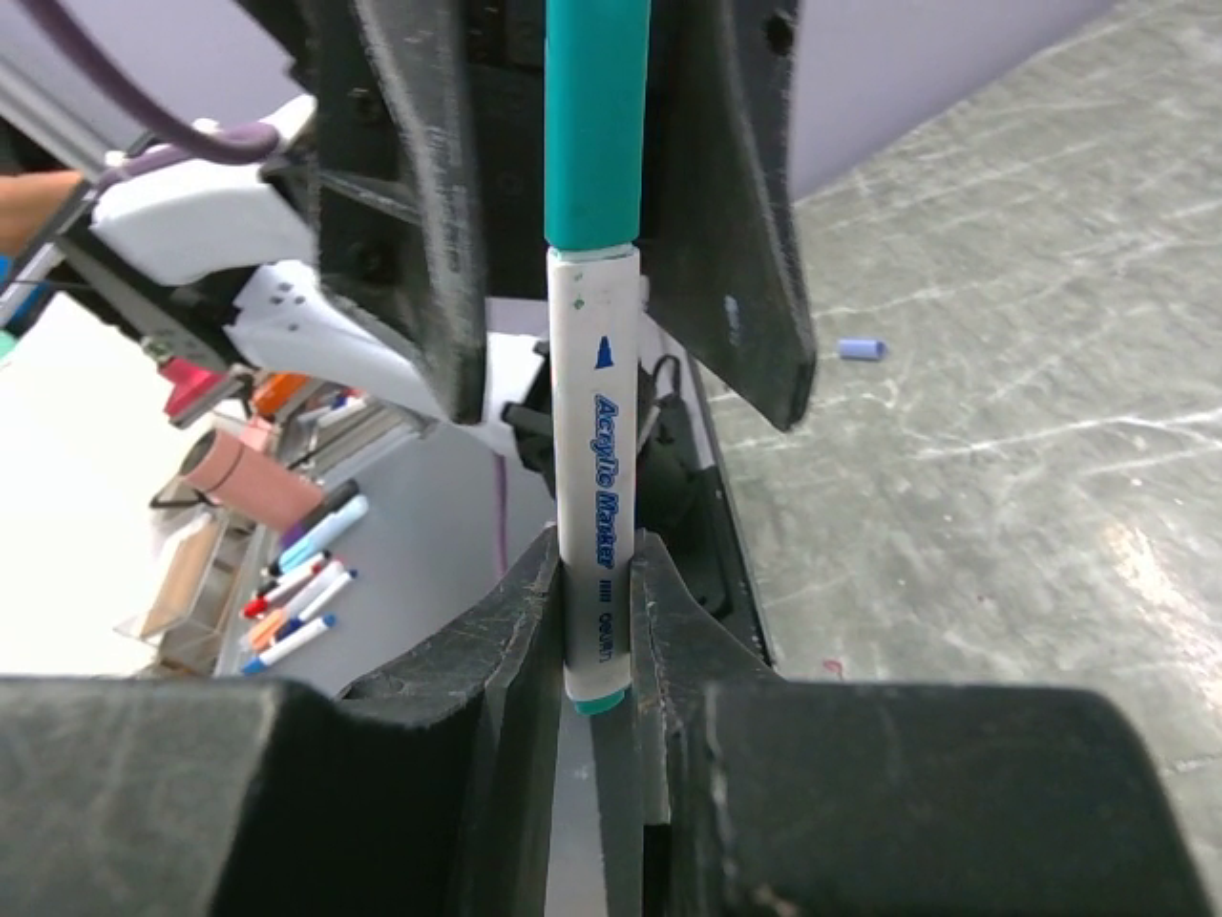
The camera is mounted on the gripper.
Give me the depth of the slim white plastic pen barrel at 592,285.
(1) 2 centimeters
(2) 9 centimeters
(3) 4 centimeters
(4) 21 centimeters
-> (2)
